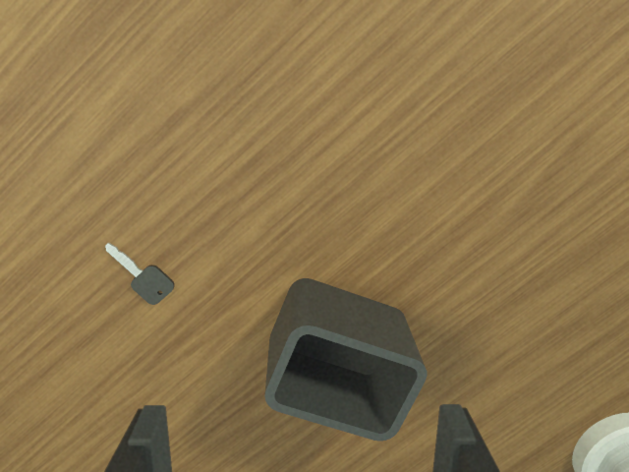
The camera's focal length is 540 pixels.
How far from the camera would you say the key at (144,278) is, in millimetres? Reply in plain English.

It's about 421 mm away.

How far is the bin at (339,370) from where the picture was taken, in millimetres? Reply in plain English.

450 mm, roughly.

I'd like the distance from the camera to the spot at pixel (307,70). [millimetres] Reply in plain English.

Looks like 376 mm.

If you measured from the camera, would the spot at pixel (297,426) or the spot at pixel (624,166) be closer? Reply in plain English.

The spot at pixel (624,166) is closest.

